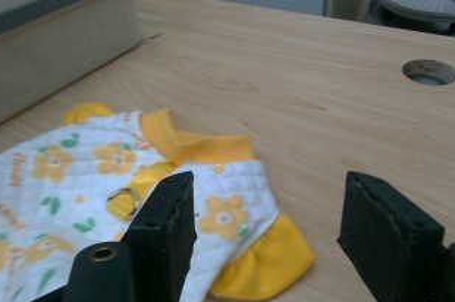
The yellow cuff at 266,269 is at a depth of 17.9 centimeters.
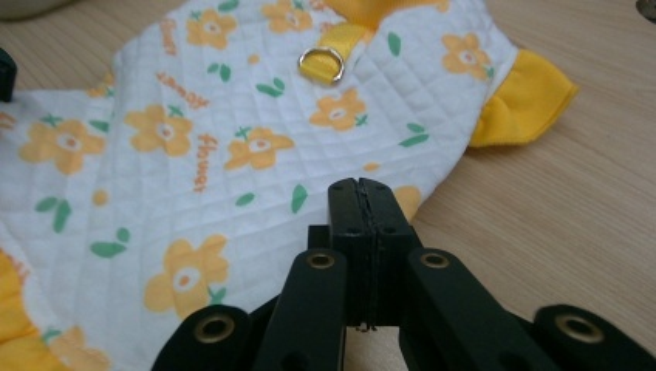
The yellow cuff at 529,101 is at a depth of 16.7 centimeters.
